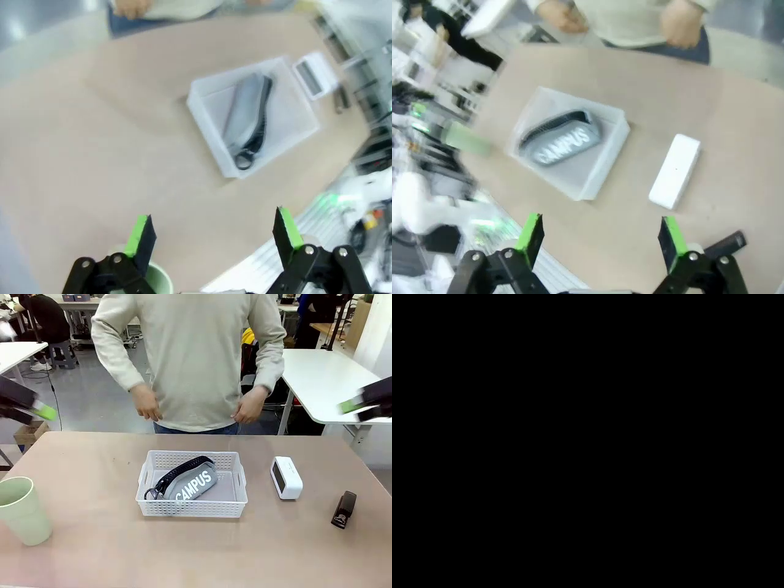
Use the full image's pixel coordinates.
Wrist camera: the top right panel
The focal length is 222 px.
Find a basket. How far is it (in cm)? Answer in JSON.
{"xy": [592, 177], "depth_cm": 45.7}
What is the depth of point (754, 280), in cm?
27.5
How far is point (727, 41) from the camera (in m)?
1.23
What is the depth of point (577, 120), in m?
0.52
